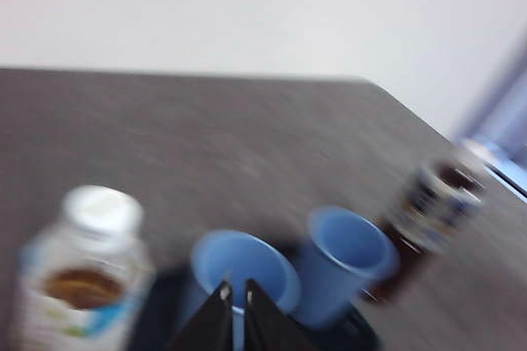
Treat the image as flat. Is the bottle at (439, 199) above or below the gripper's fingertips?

above

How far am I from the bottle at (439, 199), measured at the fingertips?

37.8 centimeters

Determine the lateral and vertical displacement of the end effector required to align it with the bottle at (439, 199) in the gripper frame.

right by 19.3 centimeters; down by 10.0 centimeters

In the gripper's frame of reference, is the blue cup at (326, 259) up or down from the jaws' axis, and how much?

down by 13.8 centimeters

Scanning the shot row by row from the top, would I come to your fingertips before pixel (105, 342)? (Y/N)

Y

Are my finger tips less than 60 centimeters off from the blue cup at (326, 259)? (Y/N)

Y

